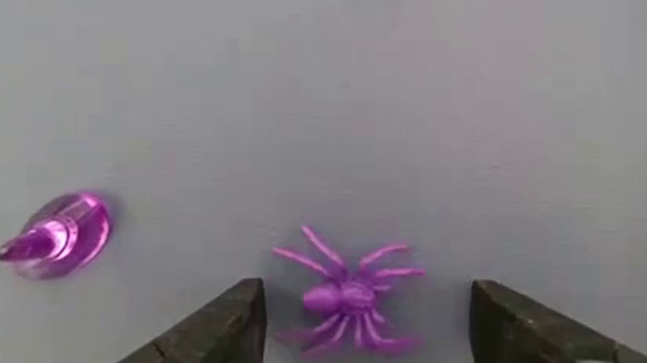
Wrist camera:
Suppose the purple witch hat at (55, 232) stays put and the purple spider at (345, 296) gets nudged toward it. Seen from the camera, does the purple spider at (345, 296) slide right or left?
left
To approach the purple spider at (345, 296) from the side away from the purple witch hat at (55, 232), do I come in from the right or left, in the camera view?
right
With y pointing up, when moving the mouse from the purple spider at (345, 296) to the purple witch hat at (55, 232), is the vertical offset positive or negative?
positive
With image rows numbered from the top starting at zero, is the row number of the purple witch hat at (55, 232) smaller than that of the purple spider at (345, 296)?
yes
